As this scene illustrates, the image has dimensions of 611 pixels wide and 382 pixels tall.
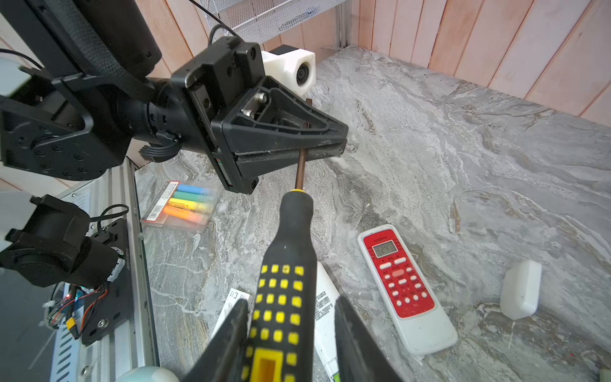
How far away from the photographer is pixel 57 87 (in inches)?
5.88

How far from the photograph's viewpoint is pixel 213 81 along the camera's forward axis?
0.14 meters

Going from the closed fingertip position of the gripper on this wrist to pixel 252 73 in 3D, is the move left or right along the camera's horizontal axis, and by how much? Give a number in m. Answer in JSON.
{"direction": "left", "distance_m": 0.027}

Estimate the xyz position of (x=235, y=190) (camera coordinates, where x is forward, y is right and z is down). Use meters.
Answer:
(0.185, -0.048, 0.003)

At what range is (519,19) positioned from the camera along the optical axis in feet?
1.20

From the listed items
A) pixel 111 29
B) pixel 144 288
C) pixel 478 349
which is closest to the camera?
pixel 111 29

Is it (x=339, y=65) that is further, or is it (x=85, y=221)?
(x=339, y=65)

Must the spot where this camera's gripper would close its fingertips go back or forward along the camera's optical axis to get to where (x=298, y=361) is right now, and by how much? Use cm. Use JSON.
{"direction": "back", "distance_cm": 2.3}

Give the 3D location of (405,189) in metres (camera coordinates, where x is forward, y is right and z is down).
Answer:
(0.337, 0.181, 0.003)

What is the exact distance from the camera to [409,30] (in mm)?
525

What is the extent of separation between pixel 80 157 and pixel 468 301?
409 mm

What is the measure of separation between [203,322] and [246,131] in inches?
10.65

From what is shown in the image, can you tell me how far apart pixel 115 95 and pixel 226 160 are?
0.12 meters

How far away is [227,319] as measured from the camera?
80 mm

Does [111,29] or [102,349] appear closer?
[111,29]

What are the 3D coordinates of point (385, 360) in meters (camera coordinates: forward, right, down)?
(0.061, 0.027, 0.046)

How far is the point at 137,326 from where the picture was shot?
30.5 cm

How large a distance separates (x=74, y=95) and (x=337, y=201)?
1.041 ft

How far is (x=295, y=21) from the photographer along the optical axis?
497mm

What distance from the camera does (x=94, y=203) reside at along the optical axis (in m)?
0.49

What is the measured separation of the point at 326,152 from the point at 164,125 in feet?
0.42

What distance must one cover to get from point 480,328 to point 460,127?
0.31m

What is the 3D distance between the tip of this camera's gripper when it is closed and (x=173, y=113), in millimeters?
153

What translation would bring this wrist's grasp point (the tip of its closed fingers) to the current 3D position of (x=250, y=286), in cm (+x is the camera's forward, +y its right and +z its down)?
(21.0, -5.6, 8.2)

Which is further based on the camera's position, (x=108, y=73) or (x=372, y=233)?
(x=372, y=233)

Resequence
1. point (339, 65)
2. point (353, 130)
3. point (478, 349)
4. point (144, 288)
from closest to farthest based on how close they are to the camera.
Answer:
point (478, 349)
point (144, 288)
point (353, 130)
point (339, 65)

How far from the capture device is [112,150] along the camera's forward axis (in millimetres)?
183
